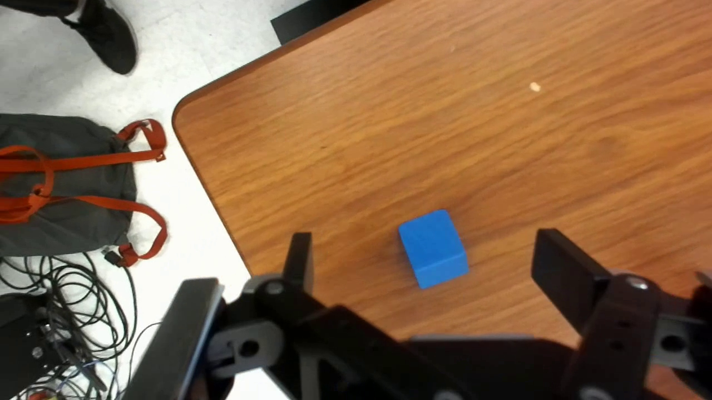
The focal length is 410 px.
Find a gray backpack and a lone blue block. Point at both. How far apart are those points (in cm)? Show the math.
Gray backpack: pixel (85, 182), depth ~ 90.2 cm
Lone blue block: pixel (433, 245), depth ~ 21.6 cm
Offset in the image plane ~ 64.0 cm
Depth offset = 90.2 - 21.6 = 68.6 cm
Distance = sqrt(offset in the image plane**2 + depth offset**2) = sqrt(64.0**2 + 68.6**2) = 93.8 cm
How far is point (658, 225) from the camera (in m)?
0.228
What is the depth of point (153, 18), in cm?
93.3
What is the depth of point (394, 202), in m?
0.227
